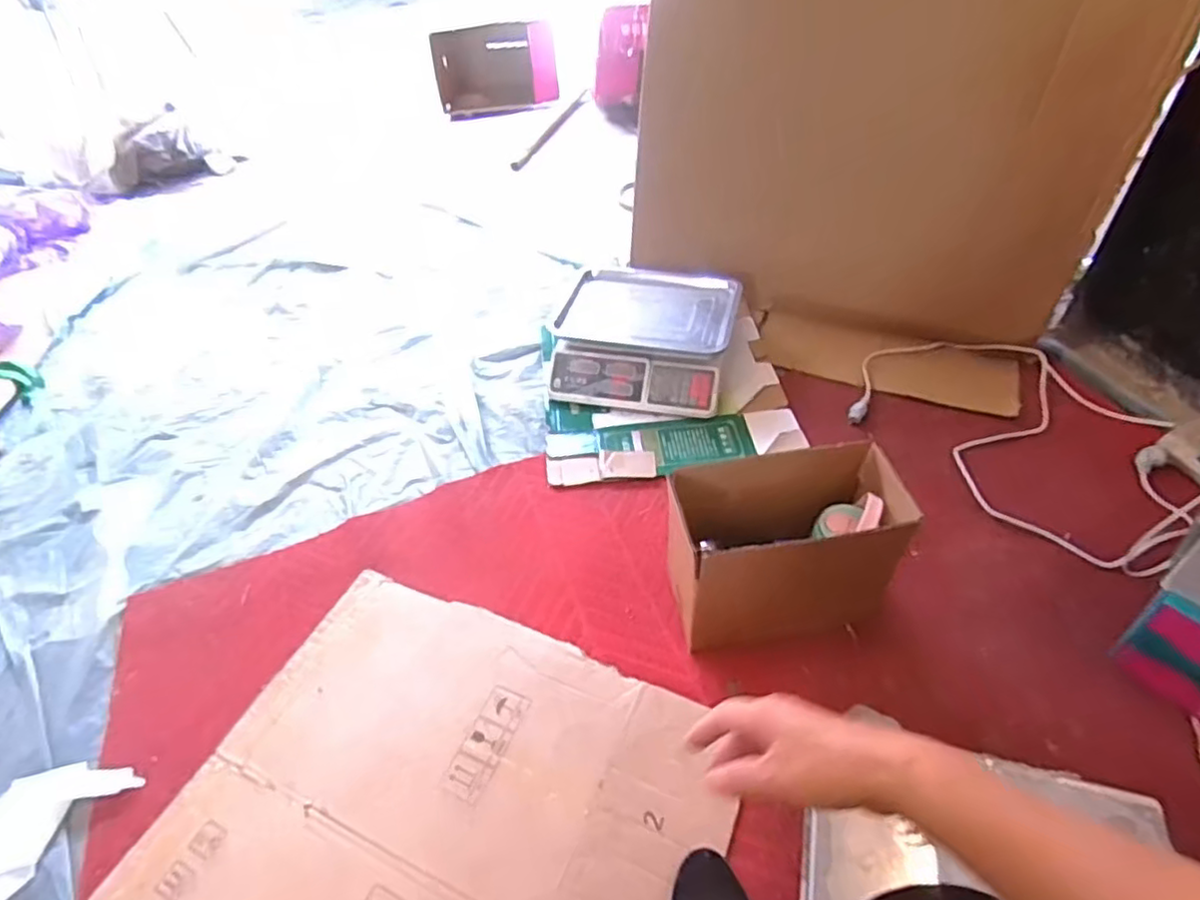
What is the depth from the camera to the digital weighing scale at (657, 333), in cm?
131.9
